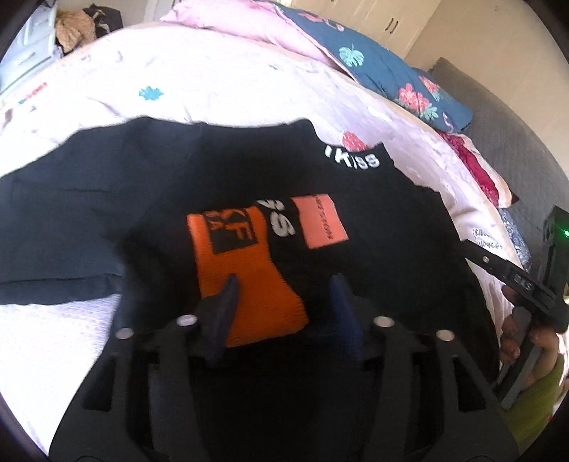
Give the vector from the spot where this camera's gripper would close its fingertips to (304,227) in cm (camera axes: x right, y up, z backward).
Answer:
(1.6, 3.4, -3.8)

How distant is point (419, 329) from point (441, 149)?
0.75 meters

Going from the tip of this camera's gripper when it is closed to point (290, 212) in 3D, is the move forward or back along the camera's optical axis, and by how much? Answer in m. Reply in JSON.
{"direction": "forward", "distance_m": 0.039}

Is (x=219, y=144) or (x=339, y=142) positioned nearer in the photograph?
(x=219, y=144)

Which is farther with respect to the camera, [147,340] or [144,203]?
[144,203]

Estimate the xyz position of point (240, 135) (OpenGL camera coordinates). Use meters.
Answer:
(-0.043, 0.090, -0.201)

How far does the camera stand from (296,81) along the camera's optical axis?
387 millimetres

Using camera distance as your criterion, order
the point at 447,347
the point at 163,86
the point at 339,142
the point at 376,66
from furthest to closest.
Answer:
the point at 376,66 → the point at 339,142 → the point at 163,86 → the point at 447,347

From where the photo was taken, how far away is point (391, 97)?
0.82m

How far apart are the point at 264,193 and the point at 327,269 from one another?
2.97 inches

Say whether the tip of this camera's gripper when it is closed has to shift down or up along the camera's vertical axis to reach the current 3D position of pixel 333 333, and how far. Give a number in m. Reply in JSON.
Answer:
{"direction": "down", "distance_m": 0.031}

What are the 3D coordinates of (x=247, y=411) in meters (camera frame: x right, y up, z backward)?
(-0.019, -0.093, -0.080)

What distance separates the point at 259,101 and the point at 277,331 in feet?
0.95

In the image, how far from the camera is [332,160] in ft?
0.79

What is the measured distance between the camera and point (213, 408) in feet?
0.24

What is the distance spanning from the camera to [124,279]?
0.274ft

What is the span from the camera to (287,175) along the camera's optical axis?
7.63 inches

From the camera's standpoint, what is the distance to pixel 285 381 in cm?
9.7

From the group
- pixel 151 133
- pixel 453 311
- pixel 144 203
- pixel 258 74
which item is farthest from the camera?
pixel 258 74

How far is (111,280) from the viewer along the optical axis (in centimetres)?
8.7

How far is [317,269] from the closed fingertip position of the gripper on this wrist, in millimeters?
29

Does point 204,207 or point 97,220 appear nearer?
point 97,220

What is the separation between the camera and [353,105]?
0.44 meters

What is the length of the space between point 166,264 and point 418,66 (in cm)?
304.3

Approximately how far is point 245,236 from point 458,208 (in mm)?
474

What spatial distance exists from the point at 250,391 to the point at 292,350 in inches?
1.35

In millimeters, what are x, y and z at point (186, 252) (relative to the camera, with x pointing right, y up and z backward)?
(-56, -15, -116)
